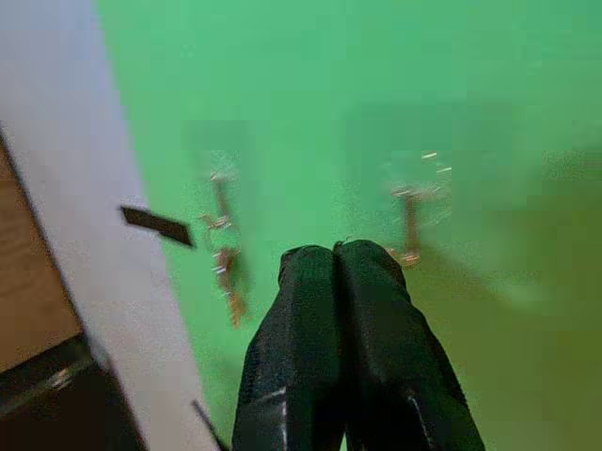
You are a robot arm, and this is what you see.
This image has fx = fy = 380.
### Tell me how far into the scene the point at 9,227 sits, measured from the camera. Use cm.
51.3cm, roughly.

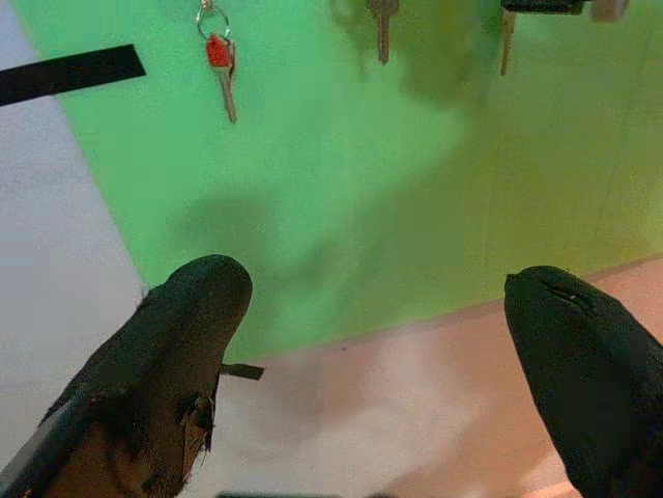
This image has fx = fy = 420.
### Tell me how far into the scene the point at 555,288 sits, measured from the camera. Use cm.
8.4cm, roughly.

